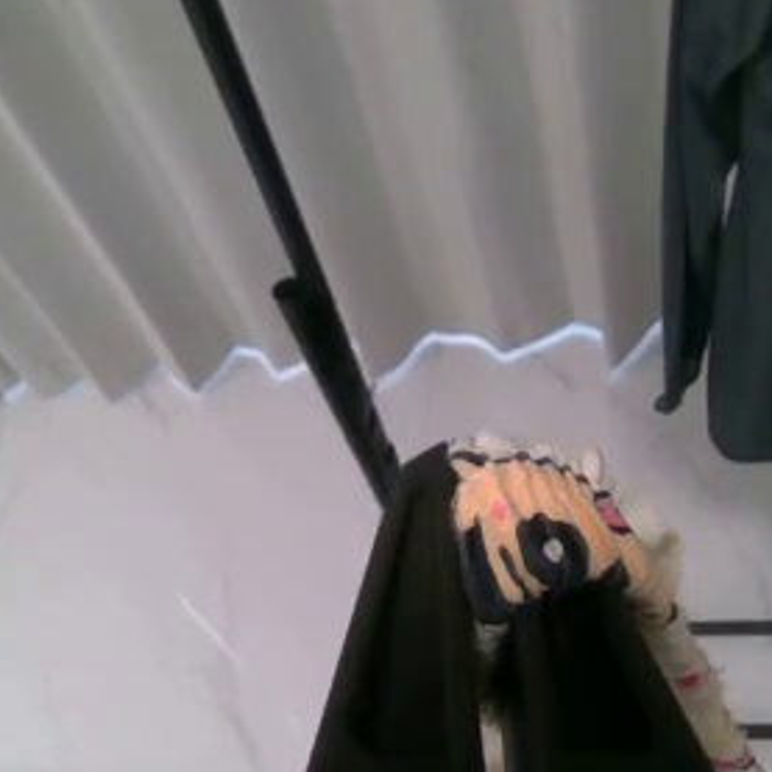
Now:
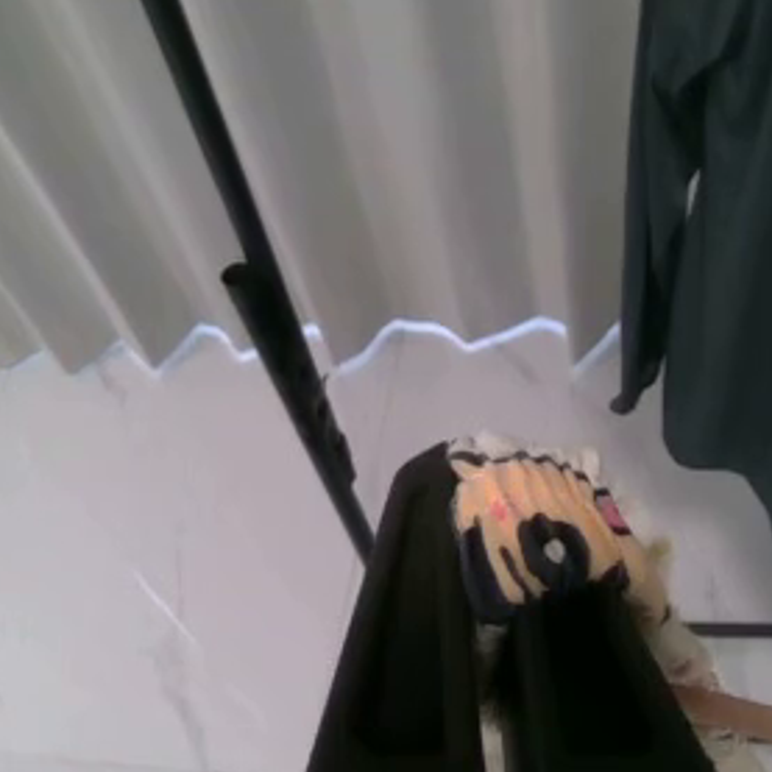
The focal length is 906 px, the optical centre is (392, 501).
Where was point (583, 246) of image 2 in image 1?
[617, 250]
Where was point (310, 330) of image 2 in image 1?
[353, 342]
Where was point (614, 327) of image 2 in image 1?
[654, 327]
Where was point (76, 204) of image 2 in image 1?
[115, 234]
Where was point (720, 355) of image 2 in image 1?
[767, 347]
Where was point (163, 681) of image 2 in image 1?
[217, 698]
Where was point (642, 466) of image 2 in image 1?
[683, 464]
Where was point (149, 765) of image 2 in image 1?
out of view
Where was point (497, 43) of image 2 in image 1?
[524, 53]
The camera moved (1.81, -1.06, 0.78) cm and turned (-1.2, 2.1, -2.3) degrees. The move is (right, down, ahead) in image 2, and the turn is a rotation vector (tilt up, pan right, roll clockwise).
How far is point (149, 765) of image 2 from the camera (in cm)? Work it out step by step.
In image 1: out of view, so can't triangulate
Depth by eye ~ 125.9 cm
